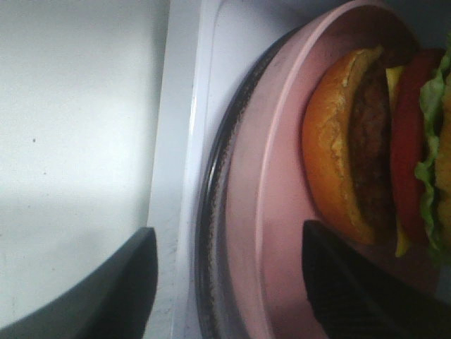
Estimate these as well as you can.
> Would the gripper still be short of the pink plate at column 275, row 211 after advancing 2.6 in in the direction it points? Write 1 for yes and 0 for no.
0
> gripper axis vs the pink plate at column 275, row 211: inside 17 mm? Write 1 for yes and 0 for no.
0
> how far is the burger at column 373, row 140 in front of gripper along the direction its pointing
1.8 in
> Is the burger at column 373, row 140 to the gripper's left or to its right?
Right
